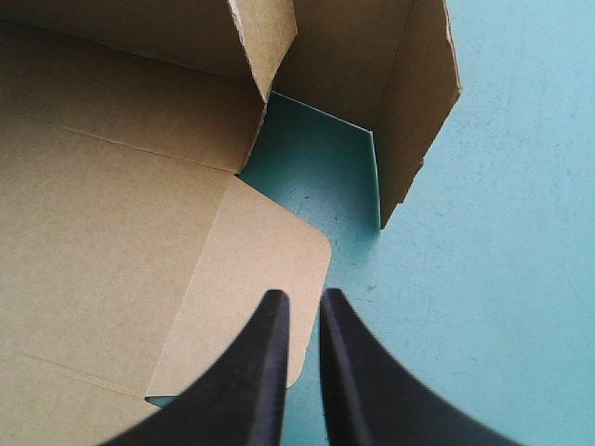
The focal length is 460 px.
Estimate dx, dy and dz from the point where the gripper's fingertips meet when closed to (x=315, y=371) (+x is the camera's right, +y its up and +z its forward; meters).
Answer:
(0.012, -0.089, 0.207)

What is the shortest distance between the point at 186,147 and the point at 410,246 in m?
0.202

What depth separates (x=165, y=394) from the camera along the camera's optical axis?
1.011 feet

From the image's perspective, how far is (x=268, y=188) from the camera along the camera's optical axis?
388 millimetres

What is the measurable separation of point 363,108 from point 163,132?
170 millimetres

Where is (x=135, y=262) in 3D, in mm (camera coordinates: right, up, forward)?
(-119, -45, 342)

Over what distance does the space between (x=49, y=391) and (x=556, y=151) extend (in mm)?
451

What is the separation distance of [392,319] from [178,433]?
0.308 meters

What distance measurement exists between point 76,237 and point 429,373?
0.913 feet

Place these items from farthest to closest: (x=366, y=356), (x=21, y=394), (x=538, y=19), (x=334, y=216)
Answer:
(x=538, y=19)
(x=334, y=216)
(x=21, y=394)
(x=366, y=356)

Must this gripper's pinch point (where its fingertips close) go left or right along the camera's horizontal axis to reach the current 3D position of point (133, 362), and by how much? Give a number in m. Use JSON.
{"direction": "left", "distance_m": 0.112}

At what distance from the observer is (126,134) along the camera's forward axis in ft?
1.255

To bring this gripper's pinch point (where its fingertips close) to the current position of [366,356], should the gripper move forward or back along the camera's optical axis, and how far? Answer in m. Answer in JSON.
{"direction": "back", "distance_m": 0.037}

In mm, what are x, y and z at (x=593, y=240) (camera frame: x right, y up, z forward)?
(250, -33, 390)

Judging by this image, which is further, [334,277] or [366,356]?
[334,277]

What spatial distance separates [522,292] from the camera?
0.366 meters

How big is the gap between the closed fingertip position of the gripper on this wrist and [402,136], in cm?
23.4

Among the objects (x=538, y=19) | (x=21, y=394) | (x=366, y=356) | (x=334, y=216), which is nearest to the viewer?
(x=366, y=356)

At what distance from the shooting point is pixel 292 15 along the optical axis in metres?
0.323

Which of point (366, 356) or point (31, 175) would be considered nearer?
point (366, 356)

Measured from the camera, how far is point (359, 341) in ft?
0.299

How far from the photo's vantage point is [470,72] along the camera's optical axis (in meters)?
0.460

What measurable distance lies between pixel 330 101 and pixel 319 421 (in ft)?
0.834

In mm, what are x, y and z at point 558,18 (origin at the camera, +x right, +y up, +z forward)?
(284, 199, 503)

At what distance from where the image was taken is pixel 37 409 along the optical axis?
0.296m

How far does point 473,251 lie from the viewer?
37.8 centimetres

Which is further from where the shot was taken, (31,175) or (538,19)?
(538,19)
